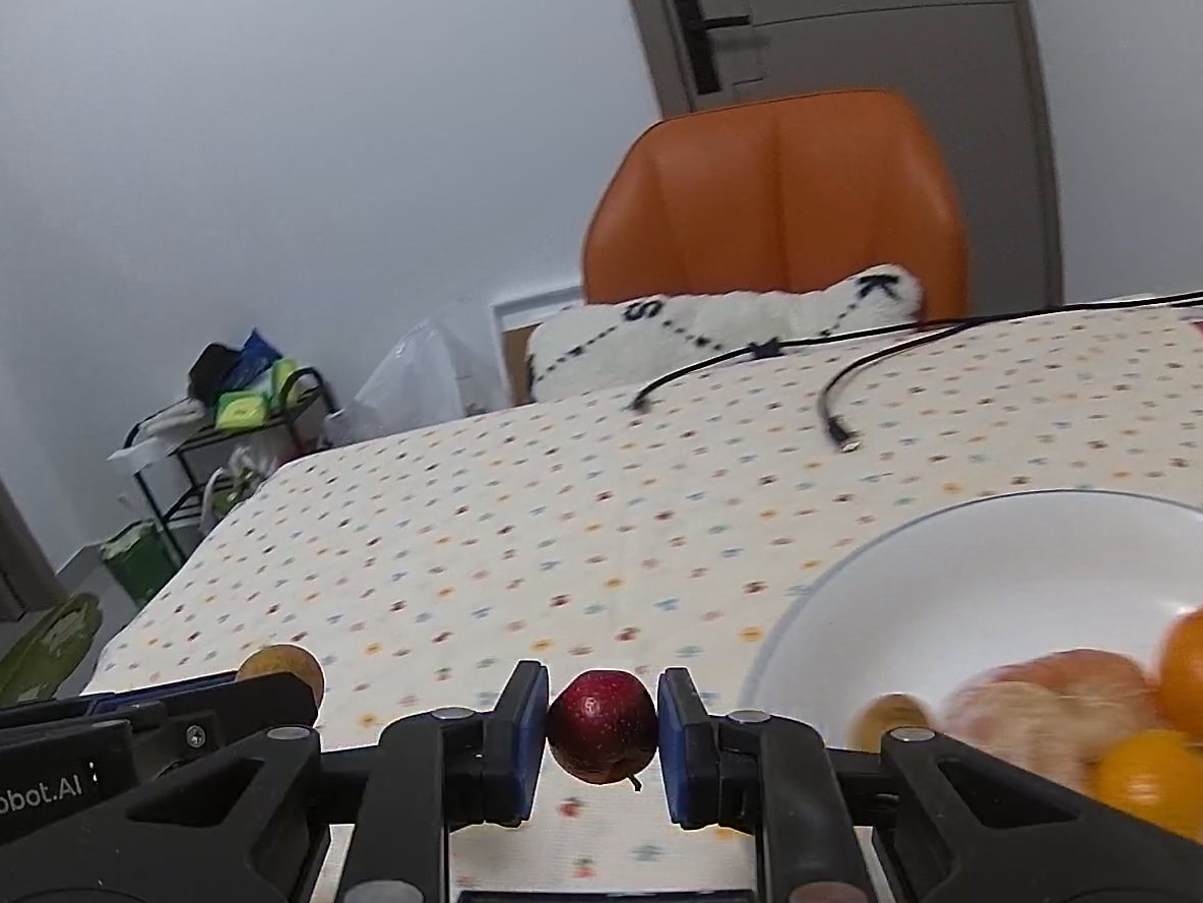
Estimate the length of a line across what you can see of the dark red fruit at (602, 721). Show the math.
Real size ≈ 2.0 cm
Opposite edges: (602, 670), (602, 783)
Size in the image = 783 − 670 = 113 px
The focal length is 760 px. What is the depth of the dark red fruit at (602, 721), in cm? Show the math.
Distance = focal length × real size / size in the image = 760 × 2.0 / 113 = 13.5 cm
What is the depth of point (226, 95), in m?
1.539
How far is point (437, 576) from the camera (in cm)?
39.0
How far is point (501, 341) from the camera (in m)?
1.776
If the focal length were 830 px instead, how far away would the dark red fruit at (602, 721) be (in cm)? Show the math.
Distance = focal length × real size / size in the image = 830 × 2.0 / 113 = 14.7 cm
